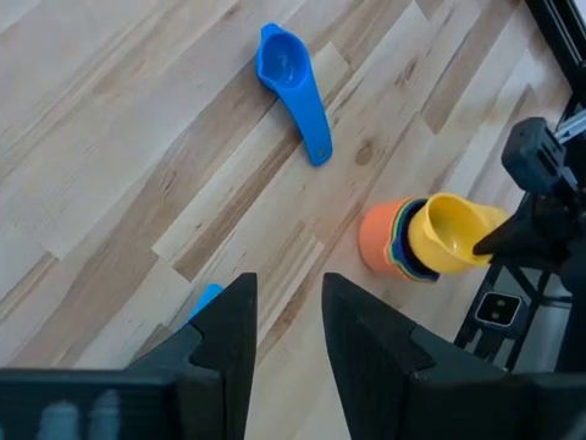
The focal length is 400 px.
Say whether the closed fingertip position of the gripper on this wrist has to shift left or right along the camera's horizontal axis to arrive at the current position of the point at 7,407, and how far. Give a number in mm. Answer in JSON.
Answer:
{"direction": "left", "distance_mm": 26}

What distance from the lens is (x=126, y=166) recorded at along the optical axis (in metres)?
0.30

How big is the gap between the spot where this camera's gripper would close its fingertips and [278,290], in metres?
0.27

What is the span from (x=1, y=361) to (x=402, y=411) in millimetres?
294

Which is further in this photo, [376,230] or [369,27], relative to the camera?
[369,27]

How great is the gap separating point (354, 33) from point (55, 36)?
0.969ft

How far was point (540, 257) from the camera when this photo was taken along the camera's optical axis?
0.33 metres

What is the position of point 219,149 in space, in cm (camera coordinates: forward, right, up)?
(34.4, -6.5, 6.2)

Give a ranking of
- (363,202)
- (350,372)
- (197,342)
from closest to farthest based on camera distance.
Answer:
(197,342), (350,372), (363,202)

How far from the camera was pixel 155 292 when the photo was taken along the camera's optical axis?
12.19 inches

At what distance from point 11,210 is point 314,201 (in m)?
0.26

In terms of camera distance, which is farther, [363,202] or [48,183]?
[363,202]

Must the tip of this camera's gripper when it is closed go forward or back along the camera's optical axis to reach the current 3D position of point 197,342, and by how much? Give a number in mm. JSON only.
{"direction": "back", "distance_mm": 45}

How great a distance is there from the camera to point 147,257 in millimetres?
307

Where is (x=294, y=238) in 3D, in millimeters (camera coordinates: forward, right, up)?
(384, 1, -18)

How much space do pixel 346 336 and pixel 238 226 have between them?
0.27m

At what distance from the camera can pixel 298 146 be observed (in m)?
0.39

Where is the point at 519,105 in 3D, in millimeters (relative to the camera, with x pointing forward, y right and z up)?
(603, 328, 166)

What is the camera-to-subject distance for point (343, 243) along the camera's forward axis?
0.42 m

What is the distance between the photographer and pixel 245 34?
36.2 cm

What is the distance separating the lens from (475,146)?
0.54 m

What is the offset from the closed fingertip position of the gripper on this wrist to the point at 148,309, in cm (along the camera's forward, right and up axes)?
(19.6, -11.6, -5.2)

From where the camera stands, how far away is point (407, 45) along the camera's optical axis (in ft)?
1.57

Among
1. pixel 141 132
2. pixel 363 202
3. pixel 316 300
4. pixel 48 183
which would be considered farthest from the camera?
pixel 363 202

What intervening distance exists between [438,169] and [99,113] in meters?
0.39

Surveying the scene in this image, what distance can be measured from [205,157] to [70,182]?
0.360 ft
